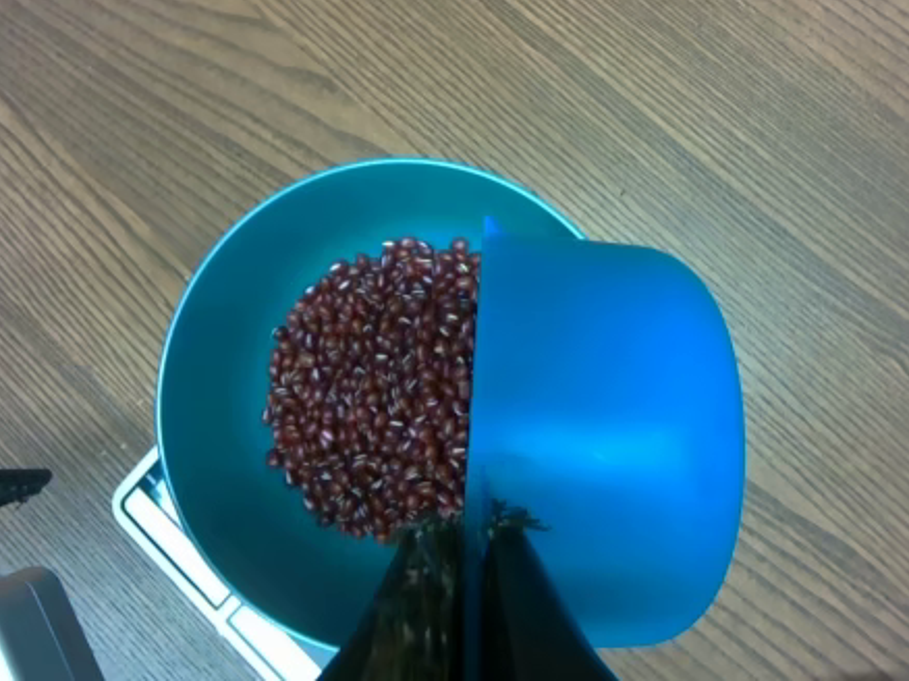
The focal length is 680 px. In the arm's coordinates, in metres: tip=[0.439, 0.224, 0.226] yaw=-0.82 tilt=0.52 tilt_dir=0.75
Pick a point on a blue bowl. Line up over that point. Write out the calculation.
Blue bowl: at (304, 569)
Where the gripper would land: (488, 423)
Offset right in the image: about -0.068 m
Offset up in the image: about -0.050 m
Image right, in the arm's axes = (cos(yaw), sin(yaw)) = (cos(-0.82), sin(-0.82)) = (0.682, -0.731)
Image up, in the arm's axes = (-sin(yaw), cos(yaw)) = (0.731, 0.682)
Move = offset right * image right + offset up * image up = -0.068 * (0.682, -0.731) + (-0.050) * (0.731, 0.682) = (-0.083, 0.016) m
New position = tip + move = (0.439, 0.224) + (-0.083, 0.016) = (0.356, 0.240) m
Length of the move = sqrt((-0.083)^2 + 0.016^2) = 0.085 m
Lined up already (within 0.02 m)? 0.085 >= 0.02, so no
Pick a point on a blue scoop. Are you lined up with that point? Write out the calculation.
Blue scoop: at (607, 401)
Where the gripper would land: (488, 423)
Offset right in the image: about 0.018 m
Offset up in the image: about 0.020 m
Image right, in the arm's axes = (cos(yaw), sin(yaw)) = (cos(-0.82), sin(-0.82)) = (0.682, -0.731)
Image up, in the arm's axes = (-sin(yaw), cos(yaw)) = (0.731, 0.682)
Move = offset right * image right + offset up * image up = 0.018 * (0.682, -0.731) + 0.020 * (0.731, 0.682) = (0.027, 0.000) m
New position = tip + move = (0.439, 0.224) + (0.027, 0.000) = (0.466, 0.224) m
Length of the move = sqrt(0.027^2 + 0.000^2) = 0.027 m
Lined up (within 0.02 m)? 0.027 >= 0.02, so no
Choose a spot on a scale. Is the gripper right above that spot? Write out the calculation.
Scale: at (150, 507)
Where the gripper would land: (488, 423)
Offset right in the image: about -0.156 m
Offset up in the image: about -0.039 m
Image right, in the arm's axes = (cos(yaw), sin(yaw)) = (cos(-0.82), sin(-0.82)) = (0.682, -0.731)
Image up, in the arm's axes = (-sin(yaw), cos(yaw)) = (0.731, 0.682)
Move = offset right * image right + offset up * image up = -0.156 * (0.682, -0.731) + (-0.039) * (0.731, 0.682) = (-0.135, 0.087) m
New position = tip + move = (0.439, 0.224) + (-0.135, 0.087) = (0.304, 0.311) m
Length of the move = sqrt((-0.135)^2 + 0.087^2) = 0.161 m
Lined up (within 0.02 m)? 0.161 >= 0.02, so no
